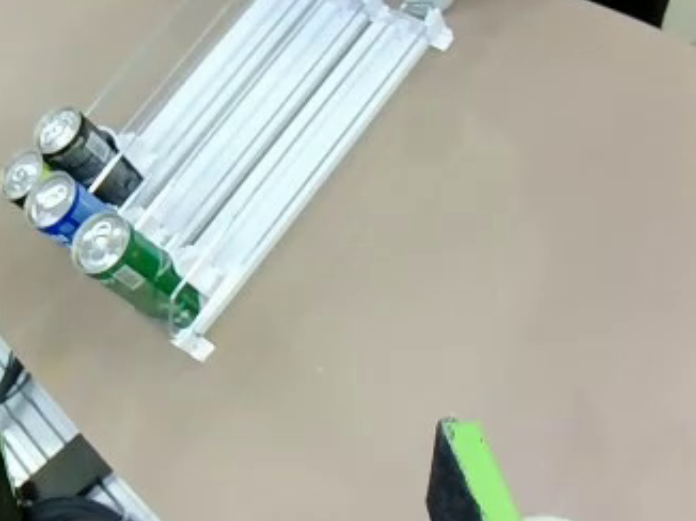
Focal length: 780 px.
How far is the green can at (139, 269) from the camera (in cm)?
60.4
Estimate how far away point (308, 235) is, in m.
0.674
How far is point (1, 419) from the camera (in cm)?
90.8
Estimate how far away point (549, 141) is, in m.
0.615
